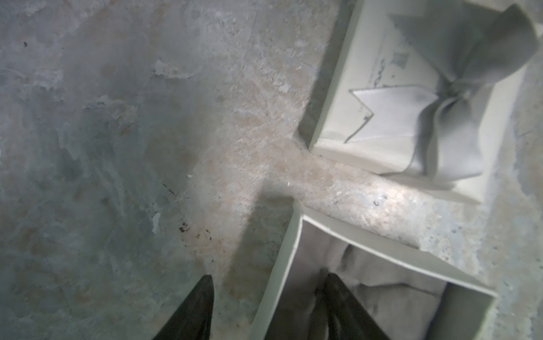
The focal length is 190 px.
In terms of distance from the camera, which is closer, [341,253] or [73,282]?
[341,253]

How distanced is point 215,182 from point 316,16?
0.10 meters

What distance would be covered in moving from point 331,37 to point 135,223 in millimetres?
146

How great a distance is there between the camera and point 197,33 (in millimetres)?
107

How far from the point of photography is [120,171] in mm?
111

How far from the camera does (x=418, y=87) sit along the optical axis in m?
0.09

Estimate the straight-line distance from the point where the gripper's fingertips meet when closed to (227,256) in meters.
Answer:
0.03

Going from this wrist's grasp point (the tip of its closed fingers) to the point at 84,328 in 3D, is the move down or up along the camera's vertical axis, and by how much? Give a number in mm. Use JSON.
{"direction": "down", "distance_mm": 37}

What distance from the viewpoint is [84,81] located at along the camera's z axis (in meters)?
0.11

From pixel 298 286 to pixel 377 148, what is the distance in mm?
74

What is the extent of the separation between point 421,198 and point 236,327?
0.395ft

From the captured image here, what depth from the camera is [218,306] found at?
0.11 metres

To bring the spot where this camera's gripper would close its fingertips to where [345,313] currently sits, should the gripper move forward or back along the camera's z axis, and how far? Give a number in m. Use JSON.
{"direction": "back", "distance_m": 0.026}

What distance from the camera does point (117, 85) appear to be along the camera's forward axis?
0.11 metres

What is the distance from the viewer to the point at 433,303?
0.283 feet

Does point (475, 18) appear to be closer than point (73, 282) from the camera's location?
Yes

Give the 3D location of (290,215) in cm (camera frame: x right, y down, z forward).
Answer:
(1.3, 2.1, 10.4)

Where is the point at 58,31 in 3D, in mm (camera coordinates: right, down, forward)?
(-124, -79, 112)

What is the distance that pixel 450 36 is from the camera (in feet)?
0.29

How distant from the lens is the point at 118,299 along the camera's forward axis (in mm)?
113

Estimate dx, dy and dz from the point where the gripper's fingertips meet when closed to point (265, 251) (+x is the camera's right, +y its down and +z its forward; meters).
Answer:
(-0.001, -0.010, 0.010)

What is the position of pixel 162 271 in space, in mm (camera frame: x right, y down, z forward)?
(-61, 53, 110)

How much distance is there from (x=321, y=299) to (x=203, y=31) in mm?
148
